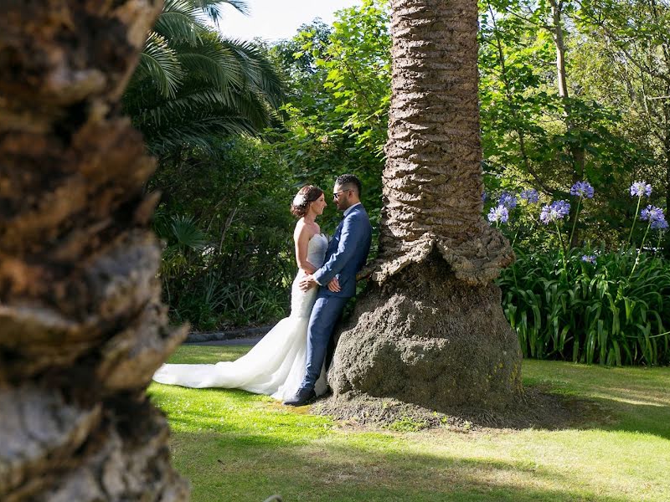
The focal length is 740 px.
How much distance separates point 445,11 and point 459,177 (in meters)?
1.43

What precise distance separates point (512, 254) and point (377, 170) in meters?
4.64

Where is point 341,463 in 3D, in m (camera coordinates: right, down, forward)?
(0.04, 1.45, 5.06)

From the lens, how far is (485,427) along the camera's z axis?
6.09 meters

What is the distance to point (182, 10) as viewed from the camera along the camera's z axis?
1634 centimetres

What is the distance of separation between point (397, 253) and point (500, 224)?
596cm

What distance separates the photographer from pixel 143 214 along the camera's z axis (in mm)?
1422

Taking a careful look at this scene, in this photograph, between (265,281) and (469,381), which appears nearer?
(469,381)

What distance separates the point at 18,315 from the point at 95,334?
0.51ft

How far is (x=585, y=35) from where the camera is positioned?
17267 mm

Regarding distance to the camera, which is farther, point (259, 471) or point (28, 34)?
point (259, 471)

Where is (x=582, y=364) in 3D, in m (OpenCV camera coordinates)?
(3.16, 1.45, 9.49)

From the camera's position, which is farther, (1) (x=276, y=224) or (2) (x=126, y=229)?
(1) (x=276, y=224)

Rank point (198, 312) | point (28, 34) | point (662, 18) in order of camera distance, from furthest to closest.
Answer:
1. point (198, 312)
2. point (662, 18)
3. point (28, 34)

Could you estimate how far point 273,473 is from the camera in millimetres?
4830

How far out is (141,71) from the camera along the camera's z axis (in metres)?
14.2

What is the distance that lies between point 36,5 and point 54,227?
13.9 inches

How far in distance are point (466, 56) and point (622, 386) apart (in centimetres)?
398

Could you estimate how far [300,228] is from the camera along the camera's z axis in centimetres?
760

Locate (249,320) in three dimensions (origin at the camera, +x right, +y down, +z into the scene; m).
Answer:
(-1.75, 1.44, 15.32)

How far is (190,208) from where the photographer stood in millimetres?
15226

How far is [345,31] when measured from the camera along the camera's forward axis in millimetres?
10899

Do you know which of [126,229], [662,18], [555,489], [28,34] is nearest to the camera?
[28,34]
